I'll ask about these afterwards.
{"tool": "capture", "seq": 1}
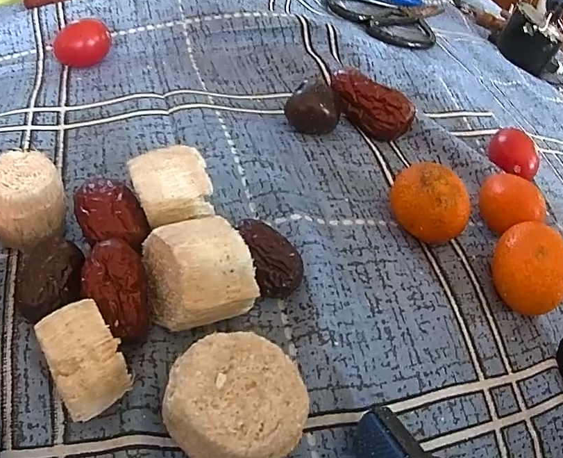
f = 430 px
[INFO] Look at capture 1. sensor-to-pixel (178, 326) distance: 11 cm
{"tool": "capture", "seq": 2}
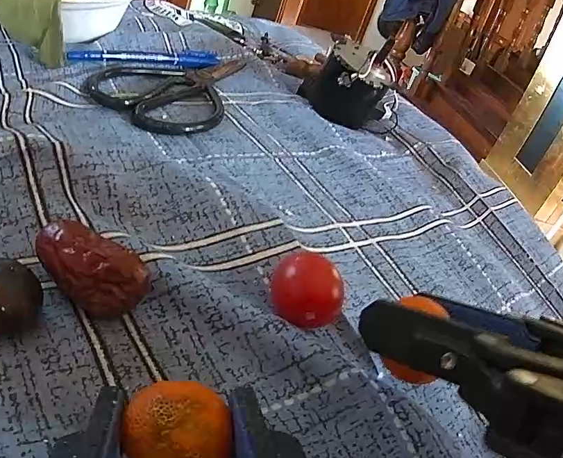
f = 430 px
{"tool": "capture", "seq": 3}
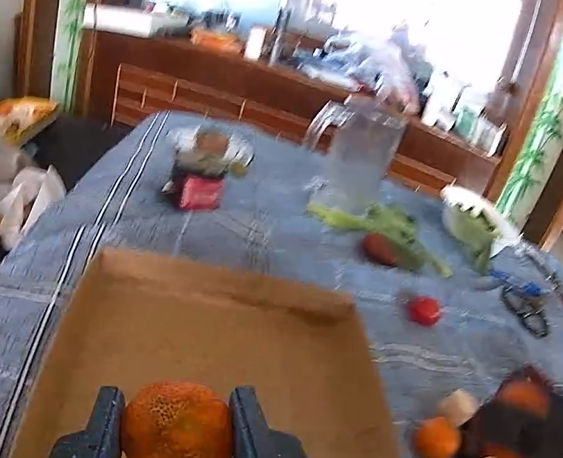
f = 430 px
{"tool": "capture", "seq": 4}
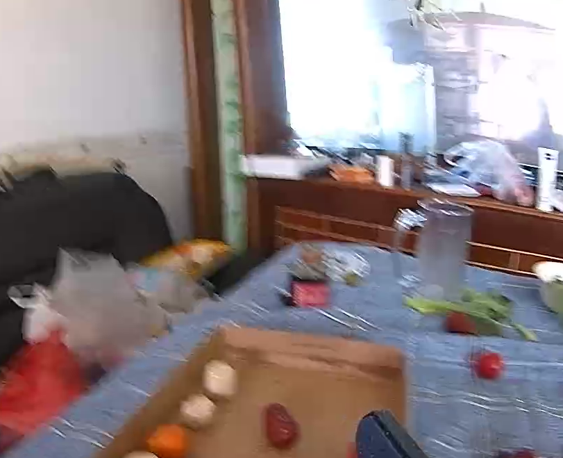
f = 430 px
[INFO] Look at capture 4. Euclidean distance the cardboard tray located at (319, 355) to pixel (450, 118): 105 cm
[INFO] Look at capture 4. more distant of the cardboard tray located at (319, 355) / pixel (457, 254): pixel (457, 254)
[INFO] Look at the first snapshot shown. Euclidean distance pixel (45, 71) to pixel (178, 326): 18 cm
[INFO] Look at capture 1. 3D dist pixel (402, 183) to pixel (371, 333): 6 cm
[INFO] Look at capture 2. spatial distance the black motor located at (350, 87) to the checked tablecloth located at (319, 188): 11 cm
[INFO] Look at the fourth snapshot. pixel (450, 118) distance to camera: 123 cm
